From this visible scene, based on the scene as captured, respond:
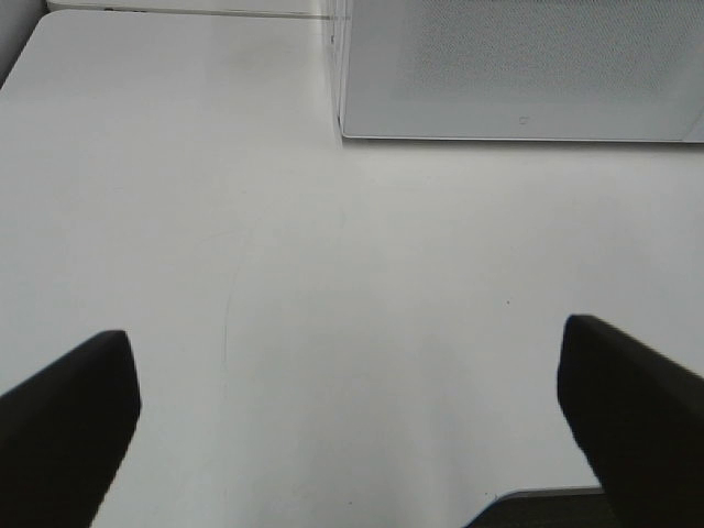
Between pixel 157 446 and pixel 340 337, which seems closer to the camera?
pixel 157 446

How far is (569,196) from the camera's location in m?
0.516

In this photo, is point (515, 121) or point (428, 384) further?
point (515, 121)

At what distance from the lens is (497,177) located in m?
0.528

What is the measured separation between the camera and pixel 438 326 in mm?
415

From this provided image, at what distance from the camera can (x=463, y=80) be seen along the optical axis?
1.617ft

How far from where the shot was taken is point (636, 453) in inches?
3.75

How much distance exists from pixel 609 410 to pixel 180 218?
418 millimetres

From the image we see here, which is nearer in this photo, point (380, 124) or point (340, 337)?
point (340, 337)

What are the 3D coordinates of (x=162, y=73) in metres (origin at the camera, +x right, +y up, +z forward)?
(-0.208, 0.185, 0.606)

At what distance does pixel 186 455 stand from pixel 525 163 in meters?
0.403

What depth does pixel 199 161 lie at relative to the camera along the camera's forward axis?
51.7 centimetres

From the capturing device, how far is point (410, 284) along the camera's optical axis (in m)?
0.439

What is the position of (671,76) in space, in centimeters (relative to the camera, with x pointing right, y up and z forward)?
(29.4, 15.0, 50.2)

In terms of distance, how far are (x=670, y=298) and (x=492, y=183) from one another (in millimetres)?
178

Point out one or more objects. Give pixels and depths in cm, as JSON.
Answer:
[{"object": "microwave", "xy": [517, 66], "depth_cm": 48.5}]

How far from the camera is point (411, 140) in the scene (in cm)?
55.6

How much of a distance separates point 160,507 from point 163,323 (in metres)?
0.127
